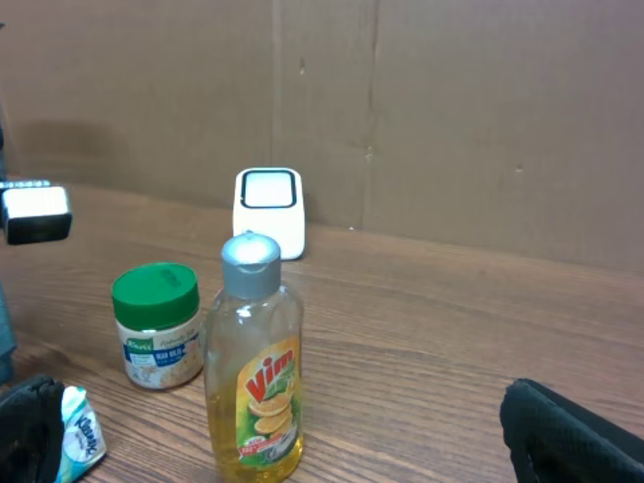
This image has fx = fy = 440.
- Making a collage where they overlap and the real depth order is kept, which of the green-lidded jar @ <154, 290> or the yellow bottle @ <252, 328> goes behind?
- the green-lidded jar
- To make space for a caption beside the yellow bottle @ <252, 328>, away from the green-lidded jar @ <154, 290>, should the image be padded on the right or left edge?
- right
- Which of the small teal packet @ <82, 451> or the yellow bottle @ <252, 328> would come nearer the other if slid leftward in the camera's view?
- the yellow bottle
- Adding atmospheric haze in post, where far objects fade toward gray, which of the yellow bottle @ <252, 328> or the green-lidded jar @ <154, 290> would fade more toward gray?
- the green-lidded jar
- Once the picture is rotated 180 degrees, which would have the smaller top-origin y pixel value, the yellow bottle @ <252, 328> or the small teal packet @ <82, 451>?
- the small teal packet
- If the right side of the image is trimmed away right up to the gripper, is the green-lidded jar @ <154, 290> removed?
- no
